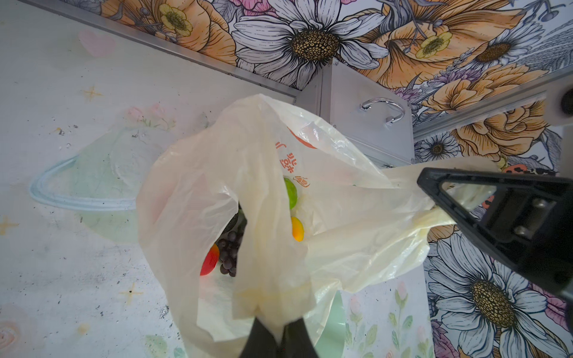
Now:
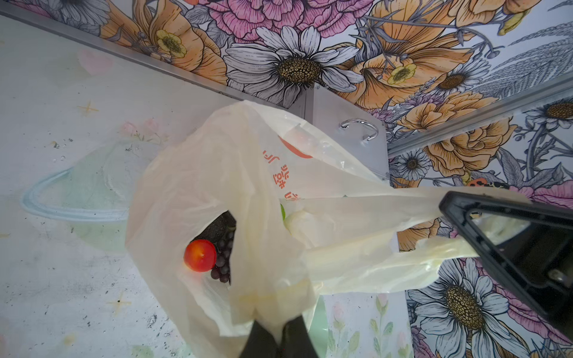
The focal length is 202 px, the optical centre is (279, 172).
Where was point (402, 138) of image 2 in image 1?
[427, 121]
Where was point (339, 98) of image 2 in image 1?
[359, 76]
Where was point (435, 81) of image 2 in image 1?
[472, 53]
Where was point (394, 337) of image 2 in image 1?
[414, 331]
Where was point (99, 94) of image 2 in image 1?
[103, 77]
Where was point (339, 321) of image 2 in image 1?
[356, 314]
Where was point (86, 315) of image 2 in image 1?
[99, 305]
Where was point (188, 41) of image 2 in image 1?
[193, 16]
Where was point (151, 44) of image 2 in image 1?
[155, 22]
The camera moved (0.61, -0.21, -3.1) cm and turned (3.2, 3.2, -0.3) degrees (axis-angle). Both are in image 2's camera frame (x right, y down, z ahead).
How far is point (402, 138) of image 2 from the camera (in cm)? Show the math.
Same point in image 1: (427, 121)
Lens distortion: small
Without the rotation = (427, 121) rotated by (-3.2, -3.2, 0.3) degrees = (409, 135)
Shift in x = 409 - 402 = 7 px, too small to triangulate
Depth by eye: about 80.2 cm
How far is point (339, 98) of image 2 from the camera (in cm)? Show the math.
Same point in image 1: (359, 76)
Lens distortion: small
Without the rotation = (359, 76) rotated by (-3.2, -3.2, 0.3) degrees = (345, 92)
Shift in x = 345 - 339 = 6 px, too small to triangulate
Depth by eye: about 48.4 cm
